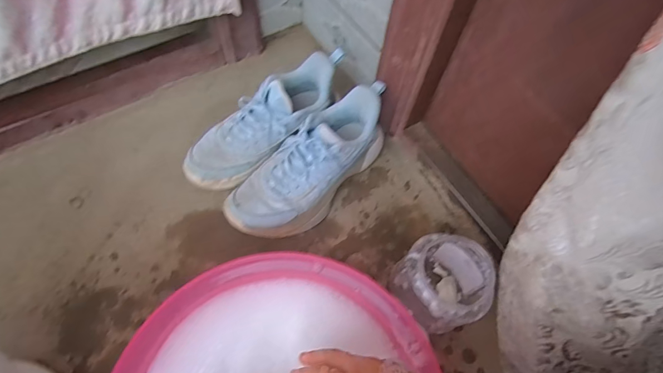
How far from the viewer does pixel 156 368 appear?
399mm

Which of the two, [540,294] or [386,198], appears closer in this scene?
[540,294]

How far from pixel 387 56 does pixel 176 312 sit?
429mm

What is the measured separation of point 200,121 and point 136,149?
0.380ft

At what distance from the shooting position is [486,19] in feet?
1.385

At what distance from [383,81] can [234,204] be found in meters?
0.289

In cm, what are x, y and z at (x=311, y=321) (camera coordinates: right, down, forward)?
(-2.4, 16.1, 45.0)

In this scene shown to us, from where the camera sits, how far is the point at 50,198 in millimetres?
583

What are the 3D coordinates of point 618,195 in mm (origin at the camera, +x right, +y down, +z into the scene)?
(189, 6, 249)

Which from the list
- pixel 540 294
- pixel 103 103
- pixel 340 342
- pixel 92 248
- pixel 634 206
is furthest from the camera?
pixel 103 103

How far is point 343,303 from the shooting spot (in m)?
0.448

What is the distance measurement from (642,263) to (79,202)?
0.693 meters

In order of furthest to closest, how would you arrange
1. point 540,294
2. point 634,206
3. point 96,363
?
point 96,363
point 540,294
point 634,206

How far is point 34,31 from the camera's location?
20.45 inches

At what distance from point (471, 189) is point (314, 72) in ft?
0.990

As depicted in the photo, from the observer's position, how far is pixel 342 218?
59.5 cm

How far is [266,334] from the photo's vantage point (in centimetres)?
44.2

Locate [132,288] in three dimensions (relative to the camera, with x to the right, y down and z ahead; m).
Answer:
(-0.279, 0.144, 0.526)

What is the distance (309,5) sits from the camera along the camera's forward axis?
0.683m

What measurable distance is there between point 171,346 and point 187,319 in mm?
31

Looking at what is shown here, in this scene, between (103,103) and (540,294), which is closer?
(540,294)

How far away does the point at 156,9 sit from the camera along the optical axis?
55.1 centimetres
